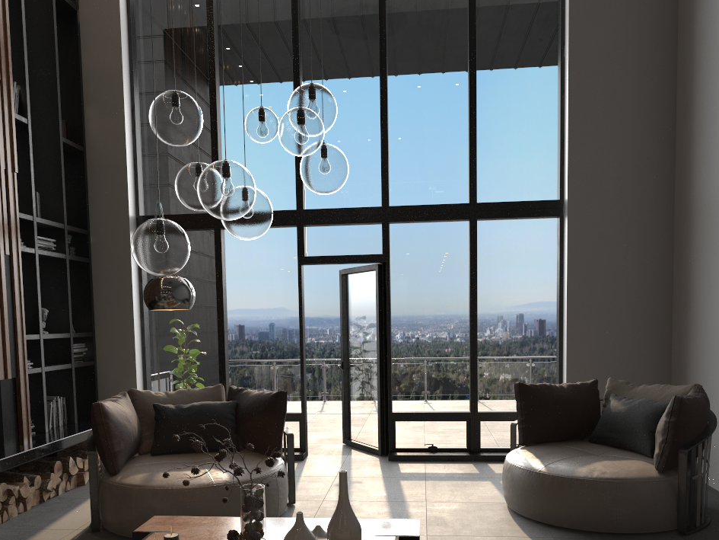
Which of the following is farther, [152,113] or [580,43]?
[580,43]

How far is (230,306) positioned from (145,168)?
1.68 m

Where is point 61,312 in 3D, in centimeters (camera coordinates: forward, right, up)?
(632, -284, -40)

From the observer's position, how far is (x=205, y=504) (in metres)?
4.07

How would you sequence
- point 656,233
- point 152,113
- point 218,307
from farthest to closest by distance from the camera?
point 218,307 → point 656,233 → point 152,113

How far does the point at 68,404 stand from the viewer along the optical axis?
6.25 metres

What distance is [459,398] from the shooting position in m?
6.65

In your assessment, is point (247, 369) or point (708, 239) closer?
point (708, 239)

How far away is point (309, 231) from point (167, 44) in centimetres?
239

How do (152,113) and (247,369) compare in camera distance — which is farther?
(247,369)

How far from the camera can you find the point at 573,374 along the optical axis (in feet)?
20.7

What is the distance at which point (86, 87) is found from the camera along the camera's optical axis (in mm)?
6956

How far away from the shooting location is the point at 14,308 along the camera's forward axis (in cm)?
521

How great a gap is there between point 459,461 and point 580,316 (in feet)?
5.91

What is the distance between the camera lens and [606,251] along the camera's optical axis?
6.37 metres

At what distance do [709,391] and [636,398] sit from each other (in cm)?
76

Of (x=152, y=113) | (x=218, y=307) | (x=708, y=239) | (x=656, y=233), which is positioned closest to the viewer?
(x=152, y=113)

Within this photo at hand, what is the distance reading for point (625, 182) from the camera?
21.0 feet

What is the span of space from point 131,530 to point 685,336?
4863mm

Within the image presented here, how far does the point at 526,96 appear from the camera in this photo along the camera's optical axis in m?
6.81

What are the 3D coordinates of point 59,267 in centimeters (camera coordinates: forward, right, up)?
(635, -284, 2)

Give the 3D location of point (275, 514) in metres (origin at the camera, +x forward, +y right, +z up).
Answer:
(4.44, -0.58, -1.69)

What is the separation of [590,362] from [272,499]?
345 centimetres
